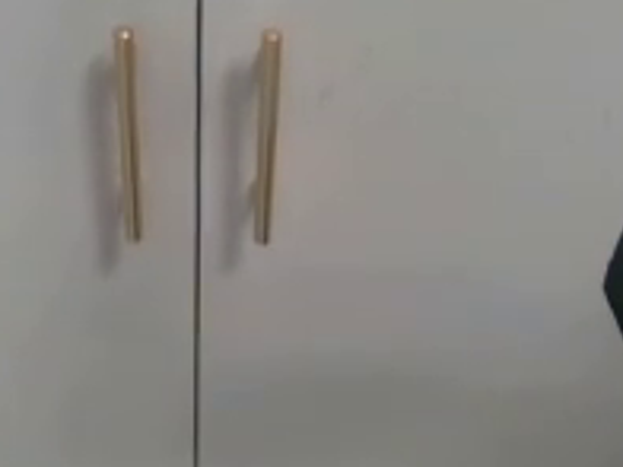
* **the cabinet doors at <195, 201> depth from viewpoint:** 26.1 inches
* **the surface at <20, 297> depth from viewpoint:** 27.7 inches
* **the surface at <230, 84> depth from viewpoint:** 23.9 inches
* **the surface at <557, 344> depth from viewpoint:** 30.3 inches
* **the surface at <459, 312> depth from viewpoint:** 29.2 inches
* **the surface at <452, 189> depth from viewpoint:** 26.4 inches
